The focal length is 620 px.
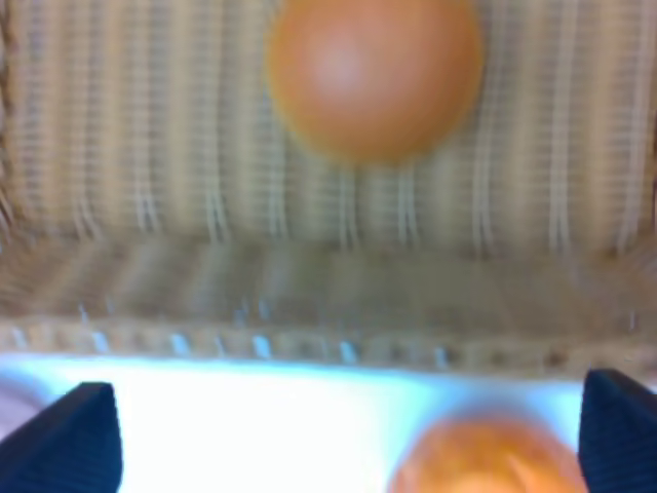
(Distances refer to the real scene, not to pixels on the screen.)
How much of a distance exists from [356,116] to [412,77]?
18 mm

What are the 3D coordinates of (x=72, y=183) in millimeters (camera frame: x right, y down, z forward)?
(-94, -25, 229)

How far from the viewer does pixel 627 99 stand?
209mm

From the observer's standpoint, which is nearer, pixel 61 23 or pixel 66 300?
pixel 66 300

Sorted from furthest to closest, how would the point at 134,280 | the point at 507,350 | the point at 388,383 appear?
the point at 388,383
the point at 134,280
the point at 507,350

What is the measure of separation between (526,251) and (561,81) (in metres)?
0.059

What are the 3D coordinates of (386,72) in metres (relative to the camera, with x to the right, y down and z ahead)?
(0.016, -0.049, 0.170)

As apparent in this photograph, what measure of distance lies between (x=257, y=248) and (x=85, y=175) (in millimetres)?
69

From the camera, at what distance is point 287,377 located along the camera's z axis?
23.8 centimetres

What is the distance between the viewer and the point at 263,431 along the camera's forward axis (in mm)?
239

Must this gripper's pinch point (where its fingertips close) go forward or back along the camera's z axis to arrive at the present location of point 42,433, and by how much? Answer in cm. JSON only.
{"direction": "back", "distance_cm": 2.3}

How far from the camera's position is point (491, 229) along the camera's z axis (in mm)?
216

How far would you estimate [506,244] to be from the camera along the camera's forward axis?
0.216m

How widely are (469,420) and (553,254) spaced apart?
6.4 centimetres

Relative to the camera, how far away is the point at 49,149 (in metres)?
0.229

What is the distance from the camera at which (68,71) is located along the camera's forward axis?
227 millimetres

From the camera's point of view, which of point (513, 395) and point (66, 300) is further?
point (513, 395)

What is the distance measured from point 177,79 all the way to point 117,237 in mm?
61

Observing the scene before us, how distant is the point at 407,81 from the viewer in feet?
0.563

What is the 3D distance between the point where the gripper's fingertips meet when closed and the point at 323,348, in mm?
49

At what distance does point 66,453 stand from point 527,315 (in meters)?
0.127

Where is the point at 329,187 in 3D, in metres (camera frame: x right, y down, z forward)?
(0.001, -0.023, 0.220)

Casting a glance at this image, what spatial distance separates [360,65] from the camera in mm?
170

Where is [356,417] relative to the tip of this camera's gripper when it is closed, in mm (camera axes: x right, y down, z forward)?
(6, 33, 116)

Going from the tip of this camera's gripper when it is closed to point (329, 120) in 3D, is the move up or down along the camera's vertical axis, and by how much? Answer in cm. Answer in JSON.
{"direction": "up", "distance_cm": 6.8}

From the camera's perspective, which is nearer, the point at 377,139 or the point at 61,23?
the point at 377,139

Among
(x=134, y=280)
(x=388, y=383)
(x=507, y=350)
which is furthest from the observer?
(x=388, y=383)
